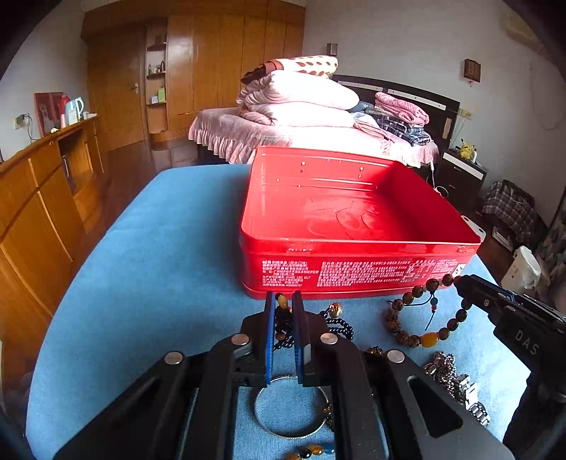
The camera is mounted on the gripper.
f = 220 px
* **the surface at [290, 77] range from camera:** 86.3cm
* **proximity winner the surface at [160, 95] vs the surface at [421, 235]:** the surface at [421, 235]
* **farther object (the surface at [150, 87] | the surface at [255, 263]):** the surface at [150, 87]
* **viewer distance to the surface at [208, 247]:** 22.8cm
